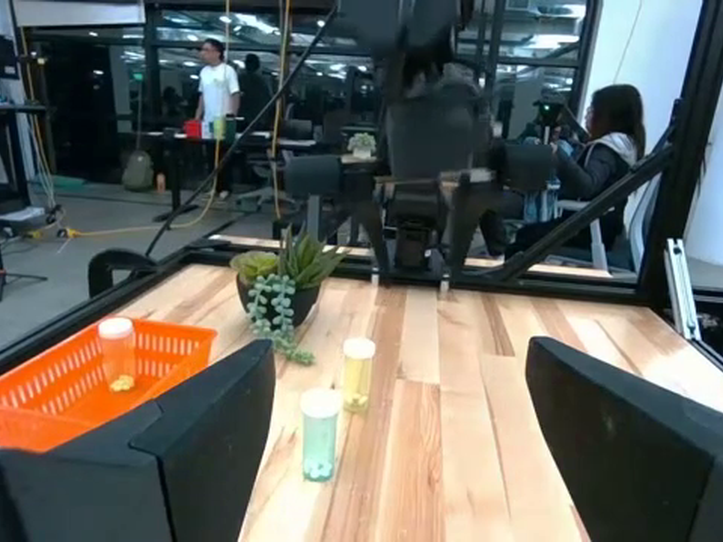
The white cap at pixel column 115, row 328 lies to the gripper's left.
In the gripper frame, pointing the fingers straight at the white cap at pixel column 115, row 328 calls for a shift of 9 inches to the left and 5 inches down.
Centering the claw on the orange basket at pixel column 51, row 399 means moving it 10 inches to the left and 7 inches down.
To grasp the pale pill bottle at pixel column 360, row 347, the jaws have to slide left.
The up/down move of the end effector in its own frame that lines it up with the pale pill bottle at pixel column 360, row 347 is 6 inches down.
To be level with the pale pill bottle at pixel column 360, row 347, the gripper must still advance 11 inches.
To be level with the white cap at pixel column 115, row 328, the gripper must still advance 11 inches.
